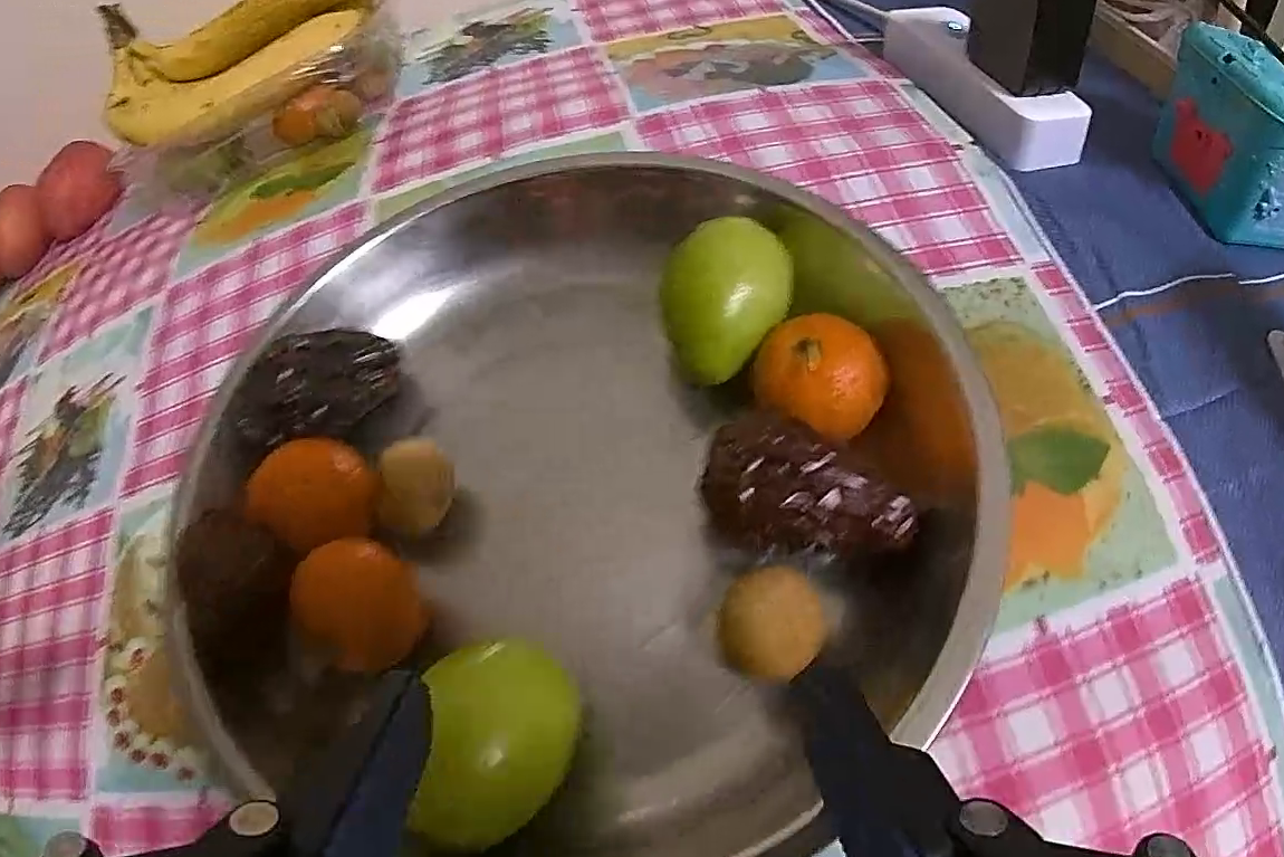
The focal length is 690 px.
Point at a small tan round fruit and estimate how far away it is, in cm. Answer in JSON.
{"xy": [770, 626], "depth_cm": 14.9}
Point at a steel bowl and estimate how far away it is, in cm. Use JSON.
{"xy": [571, 265], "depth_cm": 23.4}
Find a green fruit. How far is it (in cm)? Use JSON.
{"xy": [497, 743], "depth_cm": 13.5}
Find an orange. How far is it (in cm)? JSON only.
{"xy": [820, 373], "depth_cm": 16.7}
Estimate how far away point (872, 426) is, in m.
0.182
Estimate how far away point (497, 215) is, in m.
0.228
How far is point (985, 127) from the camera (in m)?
0.238
